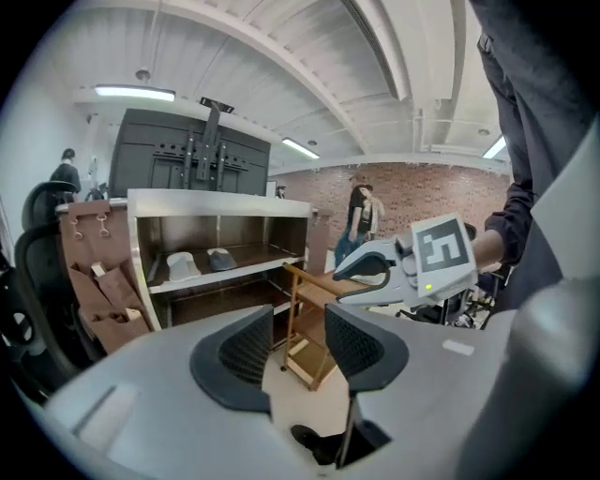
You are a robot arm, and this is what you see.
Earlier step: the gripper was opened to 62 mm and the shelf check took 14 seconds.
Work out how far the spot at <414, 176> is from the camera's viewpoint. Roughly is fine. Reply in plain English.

Approximately 2.5 meters.

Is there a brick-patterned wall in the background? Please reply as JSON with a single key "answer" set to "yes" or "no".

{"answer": "yes"}

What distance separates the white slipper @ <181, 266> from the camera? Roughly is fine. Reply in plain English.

0.4 meters.

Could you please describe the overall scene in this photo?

A gripper's dark jaws are in the foreground of an indoor room with a white ceiling and a brick-patterned wall. Ahead are an open shelf unit holding footwear, a small wooden cart and the back of a large dark screen. A person at the right holds another gripper, and other people are in the background.

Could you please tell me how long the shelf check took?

The shelf check took 14 seconds.

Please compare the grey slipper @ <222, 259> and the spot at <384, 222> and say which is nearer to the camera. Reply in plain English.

That would be the grey slipper @ <222, 259>.

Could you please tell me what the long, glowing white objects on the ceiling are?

Ceiling lights

